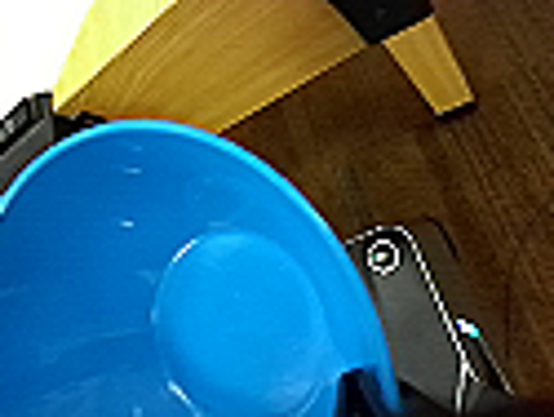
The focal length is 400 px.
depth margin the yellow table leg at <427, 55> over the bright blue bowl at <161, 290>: 441 millimeters
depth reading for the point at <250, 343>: 171 millimeters
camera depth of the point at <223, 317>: 179 millimeters
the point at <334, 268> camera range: 119 millimeters
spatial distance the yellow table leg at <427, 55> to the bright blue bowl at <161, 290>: 608 millimeters
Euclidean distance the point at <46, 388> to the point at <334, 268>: 136 millimeters
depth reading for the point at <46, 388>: 173 millimeters
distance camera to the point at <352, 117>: 1063 millimeters
